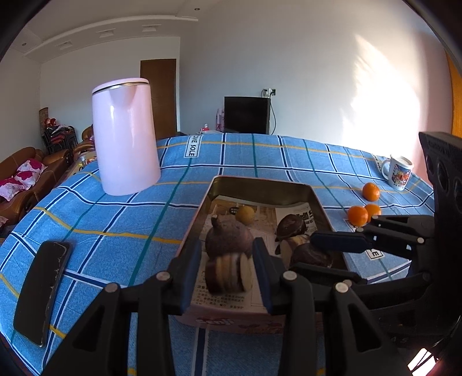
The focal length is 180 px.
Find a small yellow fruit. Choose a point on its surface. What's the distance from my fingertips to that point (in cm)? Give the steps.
Where the fingertips would meet: pixel (225, 244), depth: about 13.1 cm
Small yellow fruit: pixel (244, 214), depth: about 22.8 cm
Forward = object depth - fingertip depth = 22.8 - 13.1 = 9.7 cm
Right of the fingertips: about 2.4 cm
Down from the fingertips: about -1.3 cm
Straight-line distance = sqrt(forward^2 + right^2 + down^2) = sqrt(9.7^2 + 2.4^2 + (-1.3)^2) = 10.1 cm
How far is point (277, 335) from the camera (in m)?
0.110
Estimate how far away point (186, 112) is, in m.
3.610
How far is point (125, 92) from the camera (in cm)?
22.0
